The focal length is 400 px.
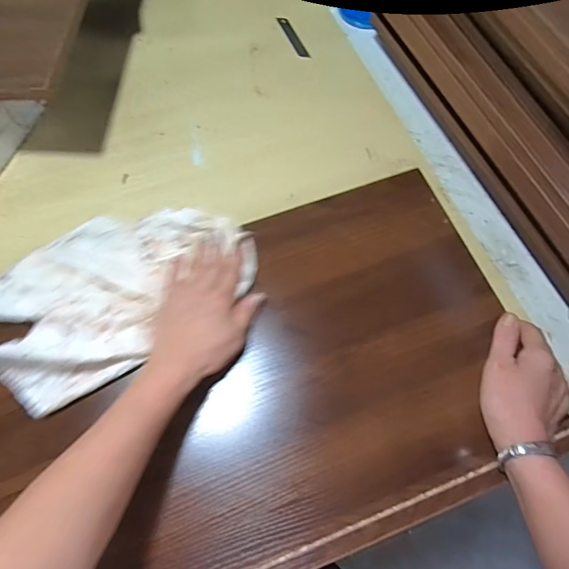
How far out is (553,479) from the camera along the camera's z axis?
0.324m

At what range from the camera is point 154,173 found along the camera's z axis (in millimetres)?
572

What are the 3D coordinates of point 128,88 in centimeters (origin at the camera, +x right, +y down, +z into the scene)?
(-23.8, -29.9, 61.5)

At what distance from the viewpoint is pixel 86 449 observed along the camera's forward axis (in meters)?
0.312

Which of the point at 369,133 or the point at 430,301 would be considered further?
the point at 369,133

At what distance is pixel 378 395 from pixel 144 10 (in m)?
0.721

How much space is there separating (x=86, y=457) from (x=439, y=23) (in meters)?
0.587

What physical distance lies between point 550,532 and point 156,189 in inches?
22.19

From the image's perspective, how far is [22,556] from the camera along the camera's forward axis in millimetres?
258

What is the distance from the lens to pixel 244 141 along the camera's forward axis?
1.959ft

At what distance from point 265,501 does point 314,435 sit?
0.074m

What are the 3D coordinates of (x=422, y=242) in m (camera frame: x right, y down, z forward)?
(0.159, -0.049, 0.467)

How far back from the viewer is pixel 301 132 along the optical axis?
60.1 centimetres

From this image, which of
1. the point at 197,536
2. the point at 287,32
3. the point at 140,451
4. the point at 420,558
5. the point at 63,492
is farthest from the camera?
the point at 420,558

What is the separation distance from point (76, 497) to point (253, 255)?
0.917 feet

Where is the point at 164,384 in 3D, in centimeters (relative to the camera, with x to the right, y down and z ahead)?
(-10.6, 8.8, 35.6)

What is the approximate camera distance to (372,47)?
2.169 ft

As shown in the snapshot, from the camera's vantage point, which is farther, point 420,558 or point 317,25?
point 420,558

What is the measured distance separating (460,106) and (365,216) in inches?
7.35

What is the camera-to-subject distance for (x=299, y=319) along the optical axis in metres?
0.444

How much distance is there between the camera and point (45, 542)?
0.872 ft

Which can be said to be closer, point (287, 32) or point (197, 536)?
point (197, 536)

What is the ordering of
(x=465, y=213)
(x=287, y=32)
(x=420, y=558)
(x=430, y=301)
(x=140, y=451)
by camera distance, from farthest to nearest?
(x=420, y=558) → (x=287, y=32) → (x=465, y=213) → (x=430, y=301) → (x=140, y=451)
